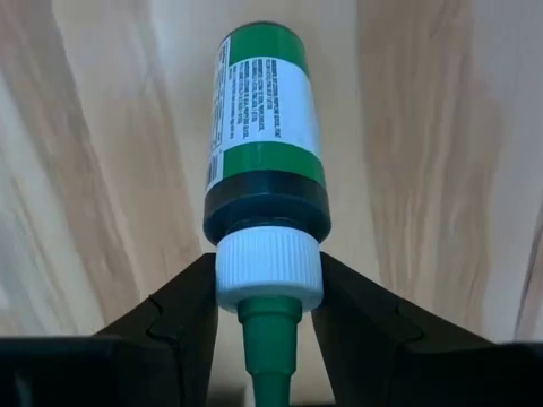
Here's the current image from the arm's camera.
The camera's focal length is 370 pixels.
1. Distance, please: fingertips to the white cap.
0.027 meters
